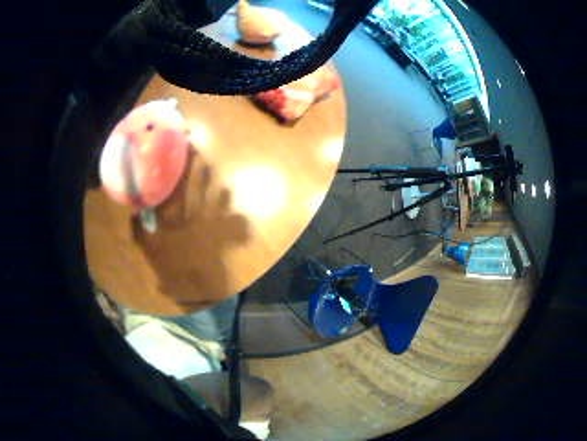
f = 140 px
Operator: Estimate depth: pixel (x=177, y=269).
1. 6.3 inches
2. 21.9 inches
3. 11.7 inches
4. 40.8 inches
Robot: 1
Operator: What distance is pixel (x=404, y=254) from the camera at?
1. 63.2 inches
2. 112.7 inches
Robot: 1
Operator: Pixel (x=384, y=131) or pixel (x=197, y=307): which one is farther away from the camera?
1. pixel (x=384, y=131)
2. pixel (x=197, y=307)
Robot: 1
